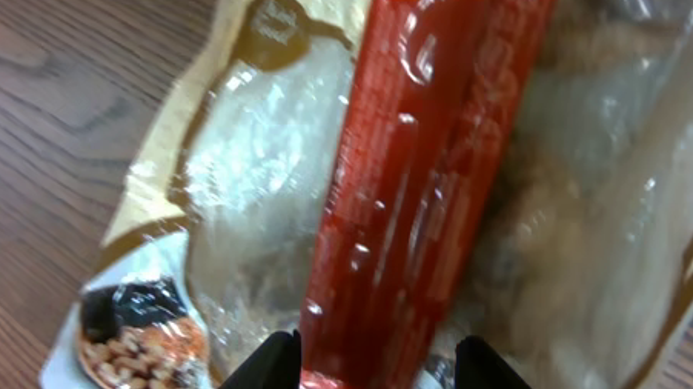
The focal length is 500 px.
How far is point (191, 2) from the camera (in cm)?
14.8
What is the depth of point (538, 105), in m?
0.090
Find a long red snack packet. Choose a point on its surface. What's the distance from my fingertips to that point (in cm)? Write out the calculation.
Where the fingertips would meet: pixel (380, 361), depth ≈ 9.5 cm
Long red snack packet: pixel (435, 89), depth ≈ 8.1 cm
Forward = object depth - fingertip depth = 8.1 - 9.5 = -1.4 cm
Right of the fingertips ≈ 0.9 cm
Down from the fingertips ≈ -4.9 cm
Straight-line distance = √(forward² + right² + down²) = √((-1.4)² + 0.9² + (-4.9)²) = 5.2 cm
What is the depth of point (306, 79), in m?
0.112
